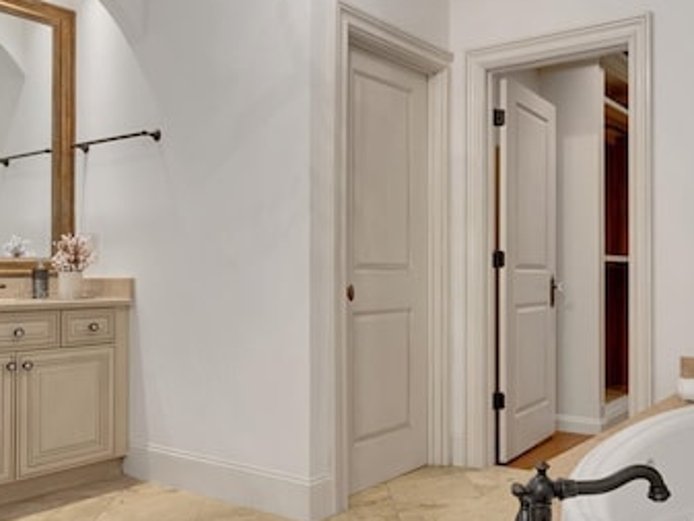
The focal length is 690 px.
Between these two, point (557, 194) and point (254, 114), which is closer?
point (254, 114)

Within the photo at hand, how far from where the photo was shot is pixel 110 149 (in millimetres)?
3615

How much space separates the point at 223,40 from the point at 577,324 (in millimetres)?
2458

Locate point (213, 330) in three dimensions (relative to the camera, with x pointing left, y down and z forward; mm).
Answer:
(556, 302, 3124)

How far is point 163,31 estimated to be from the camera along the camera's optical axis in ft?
11.0

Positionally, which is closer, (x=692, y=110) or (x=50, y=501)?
(x=692, y=110)

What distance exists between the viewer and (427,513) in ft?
9.02

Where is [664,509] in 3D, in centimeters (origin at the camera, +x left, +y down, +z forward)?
(-84, 66, 172)

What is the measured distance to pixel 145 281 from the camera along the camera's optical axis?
3.45 m

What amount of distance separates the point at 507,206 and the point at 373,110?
2.68ft

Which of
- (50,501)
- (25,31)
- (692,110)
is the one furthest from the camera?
(25,31)

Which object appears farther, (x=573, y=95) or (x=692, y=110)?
(x=573, y=95)

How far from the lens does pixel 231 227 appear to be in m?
3.05

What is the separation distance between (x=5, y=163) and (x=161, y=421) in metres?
1.52

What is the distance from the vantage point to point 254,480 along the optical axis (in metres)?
2.91

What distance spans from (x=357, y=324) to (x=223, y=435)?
0.73 m

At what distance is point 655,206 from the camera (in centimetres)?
267

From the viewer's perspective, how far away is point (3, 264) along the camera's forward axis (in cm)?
360

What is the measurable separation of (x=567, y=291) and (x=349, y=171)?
1762mm

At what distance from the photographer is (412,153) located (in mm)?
3332

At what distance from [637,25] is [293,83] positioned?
1.44 metres

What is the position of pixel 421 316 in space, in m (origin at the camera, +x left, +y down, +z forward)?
(-0.37, 0.27, 3.36)

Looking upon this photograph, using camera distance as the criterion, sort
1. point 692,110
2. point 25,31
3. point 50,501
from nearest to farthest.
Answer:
point 692,110
point 50,501
point 25,31
